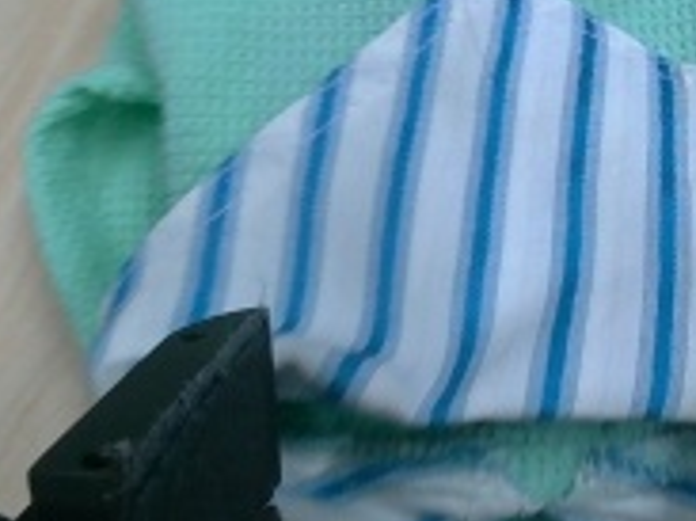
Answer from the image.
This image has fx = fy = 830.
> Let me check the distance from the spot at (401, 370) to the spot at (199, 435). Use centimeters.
4.3 cm
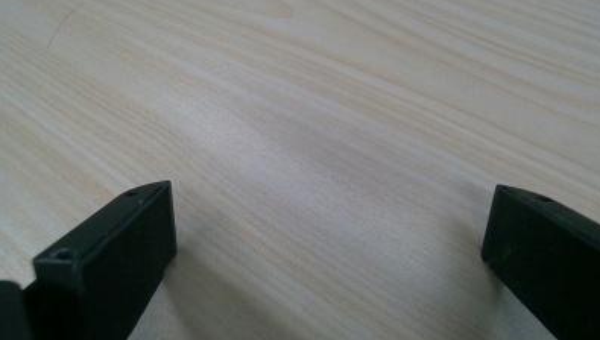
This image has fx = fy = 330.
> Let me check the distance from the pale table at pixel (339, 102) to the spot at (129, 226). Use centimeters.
8.7 cm
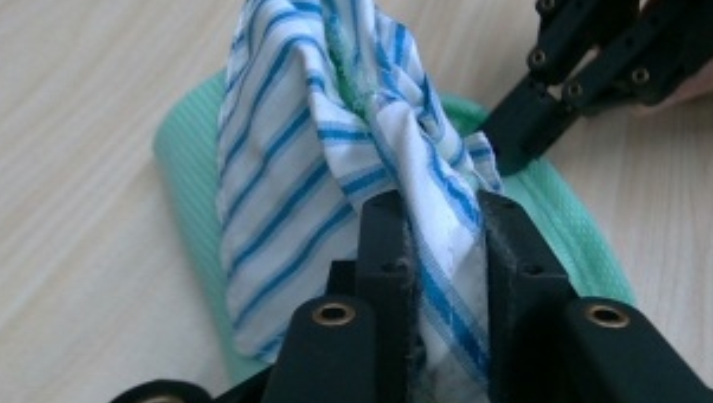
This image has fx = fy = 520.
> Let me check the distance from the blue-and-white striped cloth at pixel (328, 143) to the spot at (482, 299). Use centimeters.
4.2 cm
